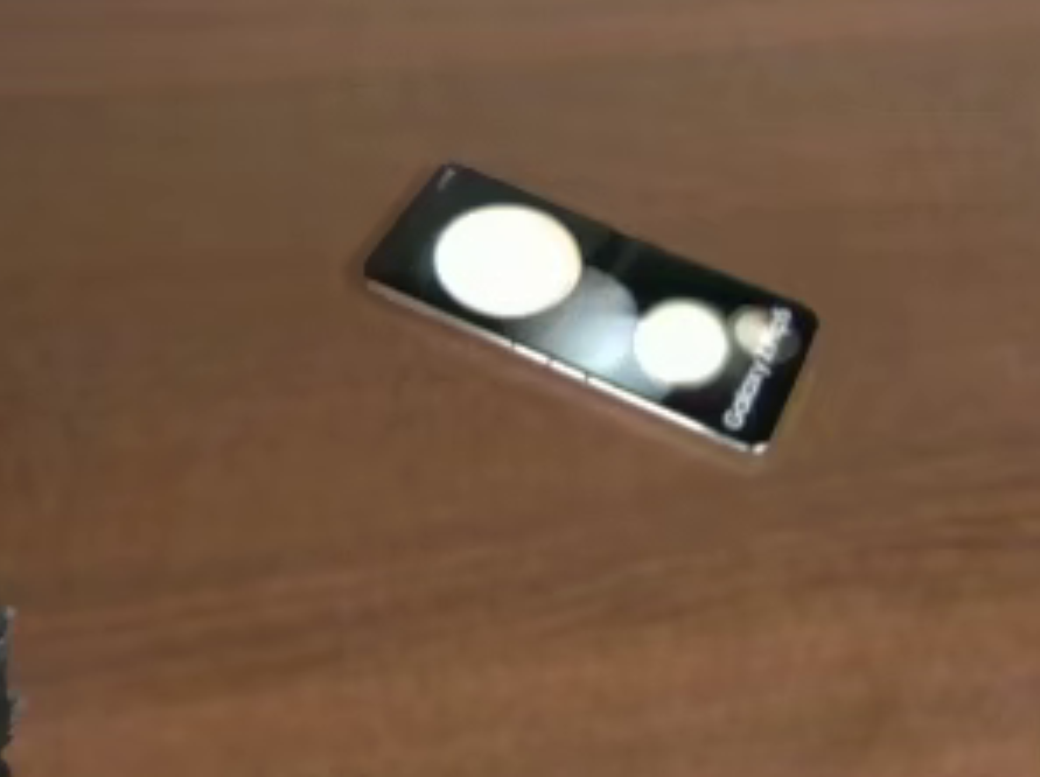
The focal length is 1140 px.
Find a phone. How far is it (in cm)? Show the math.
Position in the image: (635, 320)
Opposite edges: (397, 224), (792, 386)
Span in pixels = sqrt((792 - 397)**2 + (386 - 224)**2) = 427 px
Real span ~ 16.6 cm
Depth = focal length * real span / span in pixels = 1140 * 16.6 / 427 = 44.3 cm
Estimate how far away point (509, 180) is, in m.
0.483
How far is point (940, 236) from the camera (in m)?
0.478
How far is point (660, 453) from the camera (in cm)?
40.2
